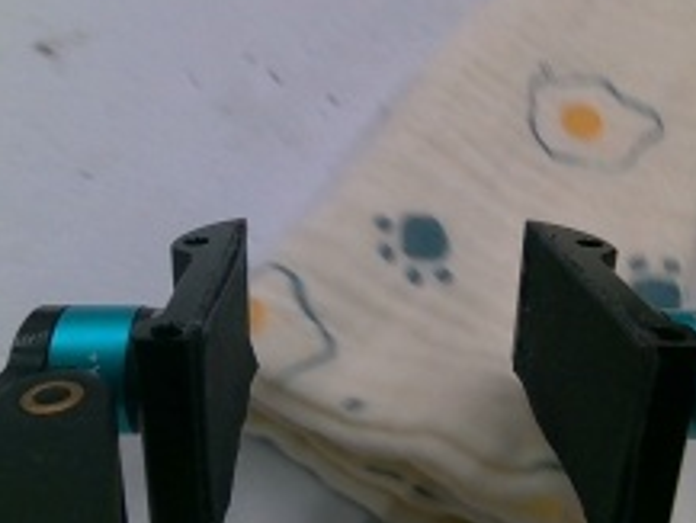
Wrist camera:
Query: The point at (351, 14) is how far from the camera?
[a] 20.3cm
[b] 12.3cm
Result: [a]
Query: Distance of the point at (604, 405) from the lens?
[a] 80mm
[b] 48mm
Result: [a]
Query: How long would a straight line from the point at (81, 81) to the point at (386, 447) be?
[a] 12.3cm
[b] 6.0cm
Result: [a]
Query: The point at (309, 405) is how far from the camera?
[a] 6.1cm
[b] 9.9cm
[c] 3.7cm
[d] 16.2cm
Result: [b]
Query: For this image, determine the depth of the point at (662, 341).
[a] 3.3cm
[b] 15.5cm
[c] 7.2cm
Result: [c]
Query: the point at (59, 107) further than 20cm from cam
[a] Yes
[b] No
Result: [b]
